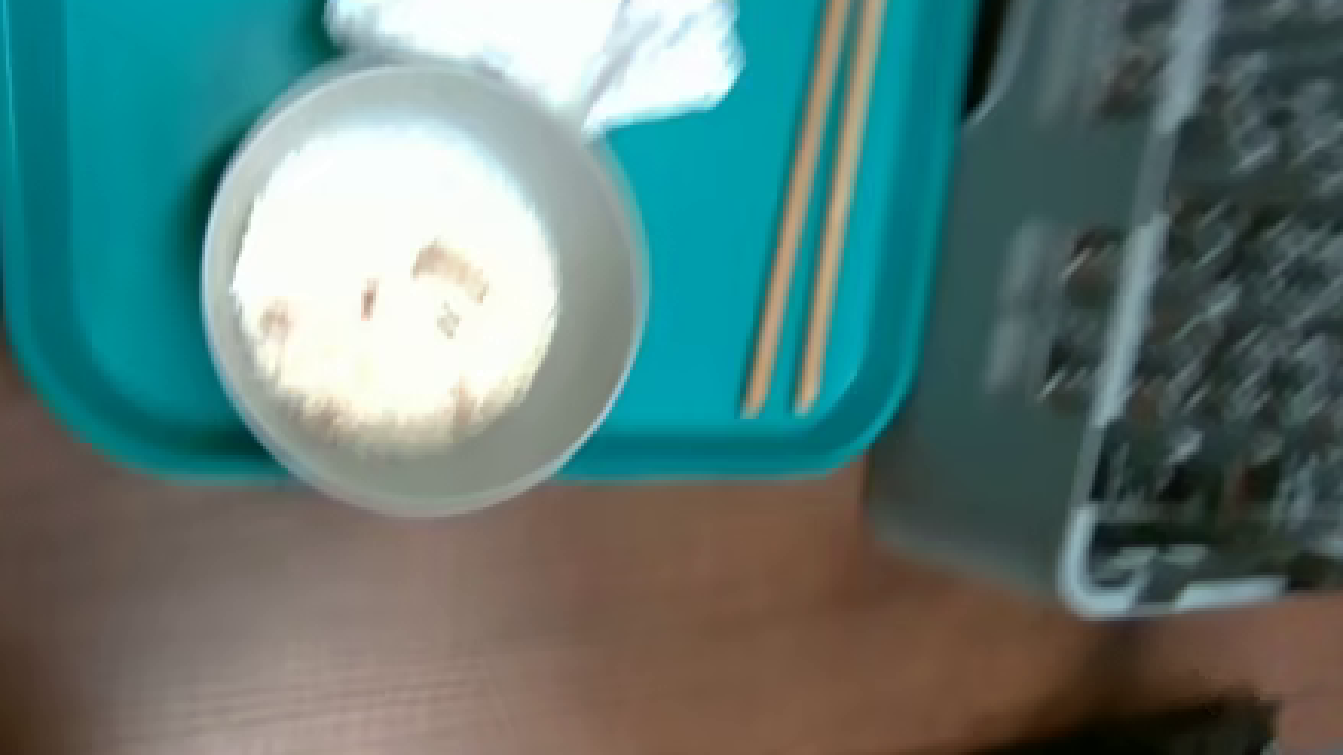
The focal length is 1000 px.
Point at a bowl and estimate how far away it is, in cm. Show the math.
Location: (445, 484)
Opposite edges: (425, 65), (425, 515)
Size in pixels = 515 - 65 = 450 px
Actual size ≈ 12.0 cm
Depth = focal length * actual size / size in pixels = 1000 * 12.0 / 450 = 26.7 cm
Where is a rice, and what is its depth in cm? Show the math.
Location: (396, 261)
Opposite edges: (396, 126), (396, 450)
Size in pixels = 450 - 126 = 324 px
Actual size ≈ 9.4 cm
Depth = focal length * actual size / size in pixels = 1000 * 9.4 / 324 = 29.0 cm
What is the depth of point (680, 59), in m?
0.277
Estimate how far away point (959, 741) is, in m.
0.493
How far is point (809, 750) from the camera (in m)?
0.443
